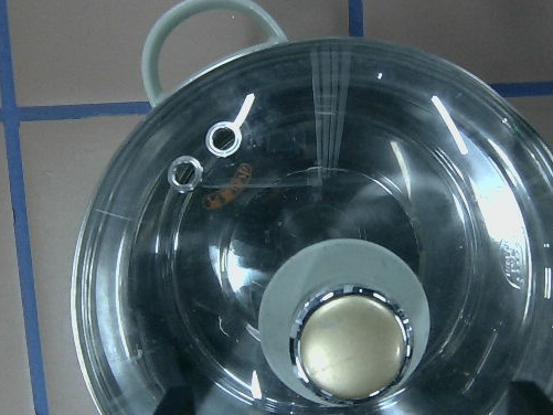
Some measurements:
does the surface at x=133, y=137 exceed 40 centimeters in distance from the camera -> no
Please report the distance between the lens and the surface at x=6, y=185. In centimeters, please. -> 37.3 centimeters
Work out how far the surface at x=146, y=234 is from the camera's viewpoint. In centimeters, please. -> 25.6 centimeters
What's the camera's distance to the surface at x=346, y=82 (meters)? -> 0.248 meters
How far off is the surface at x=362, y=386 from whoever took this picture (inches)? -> 7.0 inches
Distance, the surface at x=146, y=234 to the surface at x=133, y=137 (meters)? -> 0.050 meters
